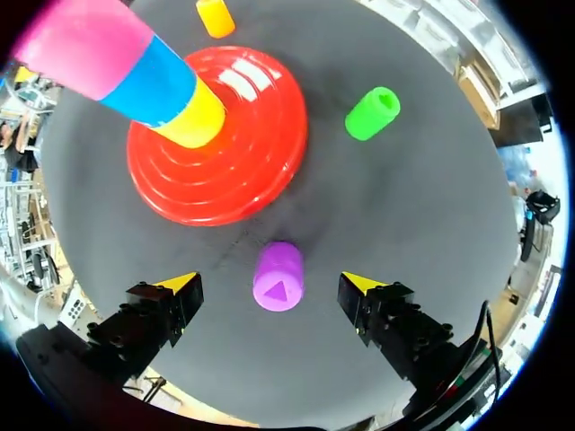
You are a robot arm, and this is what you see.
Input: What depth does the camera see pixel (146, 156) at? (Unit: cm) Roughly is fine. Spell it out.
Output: fourteen centimetres
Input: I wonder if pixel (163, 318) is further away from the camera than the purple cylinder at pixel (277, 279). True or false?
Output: false
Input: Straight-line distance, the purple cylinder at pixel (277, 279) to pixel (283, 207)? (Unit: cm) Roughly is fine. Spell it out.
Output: six centimetres
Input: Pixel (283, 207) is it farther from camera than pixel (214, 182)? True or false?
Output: true
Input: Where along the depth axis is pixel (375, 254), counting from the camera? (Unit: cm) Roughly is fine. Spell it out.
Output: fifteen centimetres
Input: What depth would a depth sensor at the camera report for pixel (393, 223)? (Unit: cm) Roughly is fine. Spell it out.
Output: fifteen centimetres
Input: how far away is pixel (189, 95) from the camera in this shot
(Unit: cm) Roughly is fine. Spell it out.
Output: eight centimetres
